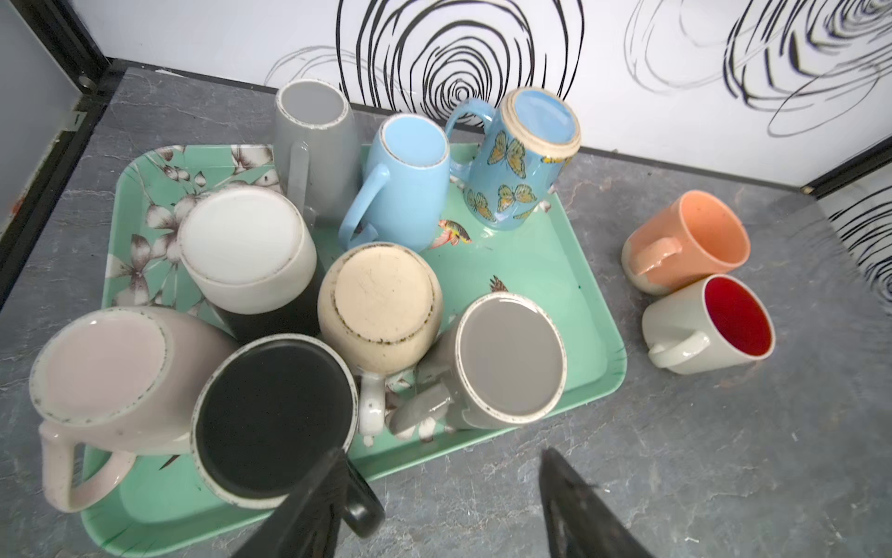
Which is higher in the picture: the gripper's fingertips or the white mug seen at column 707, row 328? the white mug seen at column 707, row 328
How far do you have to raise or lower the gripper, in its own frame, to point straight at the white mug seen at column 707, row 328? down by 80 mm
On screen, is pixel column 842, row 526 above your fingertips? no
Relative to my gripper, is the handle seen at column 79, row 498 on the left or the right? left
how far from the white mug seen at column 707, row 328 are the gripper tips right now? around 324 mm
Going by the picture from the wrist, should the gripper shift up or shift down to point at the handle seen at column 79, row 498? down
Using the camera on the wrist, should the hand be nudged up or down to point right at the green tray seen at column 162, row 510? down
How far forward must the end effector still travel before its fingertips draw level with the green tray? around 64 mm
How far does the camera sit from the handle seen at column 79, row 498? around 180 mm
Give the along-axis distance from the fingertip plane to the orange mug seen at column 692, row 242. around 234 mm
